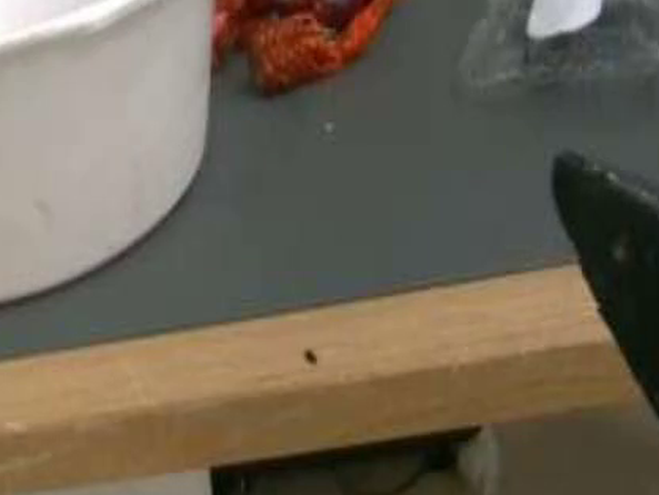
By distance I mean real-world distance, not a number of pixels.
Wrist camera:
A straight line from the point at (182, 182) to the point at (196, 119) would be 2 centimeters long.
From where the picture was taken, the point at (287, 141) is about 38 centimeters away.
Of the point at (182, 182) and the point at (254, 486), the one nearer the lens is the point at (182, 182).
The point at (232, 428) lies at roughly 25 centimeters from the camera.
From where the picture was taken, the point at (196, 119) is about 33 centimeters away.
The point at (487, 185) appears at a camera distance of 34 centimeters.
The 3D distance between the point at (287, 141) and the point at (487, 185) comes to 9 centimeters.
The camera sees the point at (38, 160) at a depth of 26 centimeters.
